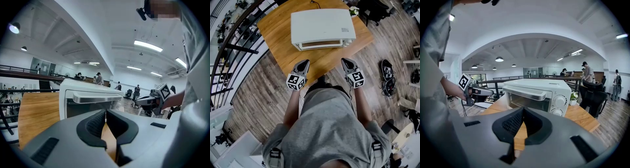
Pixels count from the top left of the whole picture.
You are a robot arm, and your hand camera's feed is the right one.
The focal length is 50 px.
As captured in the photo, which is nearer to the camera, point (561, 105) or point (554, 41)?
point (561, 105)

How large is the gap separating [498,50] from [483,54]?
1418mm

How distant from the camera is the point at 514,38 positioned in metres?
1.098

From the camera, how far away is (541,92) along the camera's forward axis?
21.4cm

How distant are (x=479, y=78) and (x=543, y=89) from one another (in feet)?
25.752

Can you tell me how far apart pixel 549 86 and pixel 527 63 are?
5766mm

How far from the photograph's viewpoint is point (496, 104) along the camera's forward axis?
1.680 feet

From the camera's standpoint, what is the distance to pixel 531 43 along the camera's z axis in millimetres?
3064

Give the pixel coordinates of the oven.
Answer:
[538,93]

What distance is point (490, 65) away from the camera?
18.132 ft

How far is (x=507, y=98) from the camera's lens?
407 millimetres

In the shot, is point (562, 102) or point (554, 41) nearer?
point (562, 102)

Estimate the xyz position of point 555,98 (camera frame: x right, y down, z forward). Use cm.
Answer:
(12.3, 6.2, 17.8)

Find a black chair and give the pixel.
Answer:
(594, 98)

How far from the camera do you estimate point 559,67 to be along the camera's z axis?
16.949 feet

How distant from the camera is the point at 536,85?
236 millimetres

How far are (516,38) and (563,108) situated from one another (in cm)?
174.1

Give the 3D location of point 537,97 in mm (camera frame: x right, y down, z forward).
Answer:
(47, 55, 180)

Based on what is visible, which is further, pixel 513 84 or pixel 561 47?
pixel 561 47
